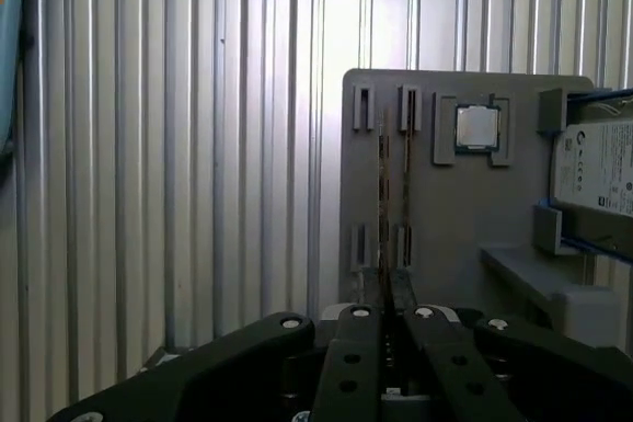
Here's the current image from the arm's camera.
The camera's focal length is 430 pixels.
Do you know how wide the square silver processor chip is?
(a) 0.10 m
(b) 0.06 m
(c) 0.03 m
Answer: (c)
